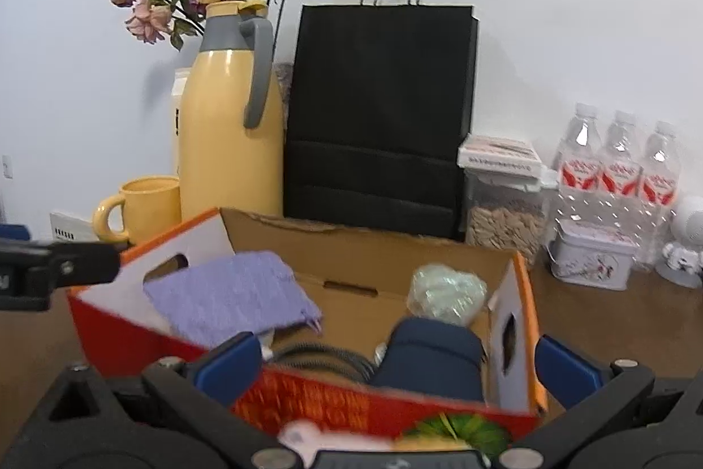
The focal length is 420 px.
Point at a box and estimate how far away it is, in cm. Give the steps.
Location: (507, 156)
Edge pixels: (458, 149), (541, 161)
Size in pixels = √((541 - 458)² + (161 - 149)²) = 84 px
Actual size ≈ 9.9 cm
Depth = focal length · actual size / size in pixels = 420 · 9.9 / 84 = 49.5 cm
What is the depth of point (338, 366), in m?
0.318
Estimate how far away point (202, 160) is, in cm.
45.9
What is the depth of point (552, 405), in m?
0.296
